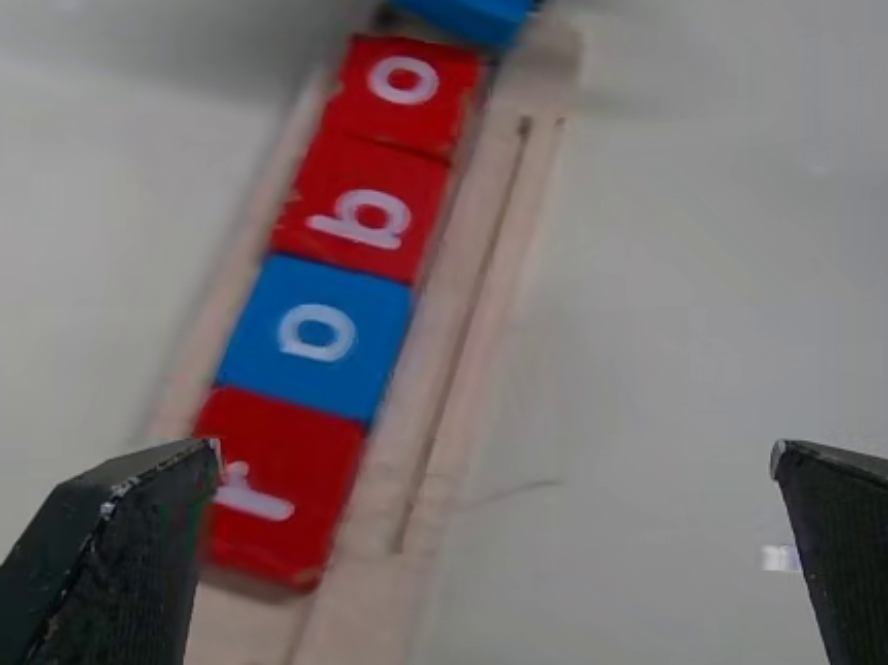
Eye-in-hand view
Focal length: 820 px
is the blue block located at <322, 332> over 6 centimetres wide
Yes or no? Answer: No
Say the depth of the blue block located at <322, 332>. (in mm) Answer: 158 millimetres
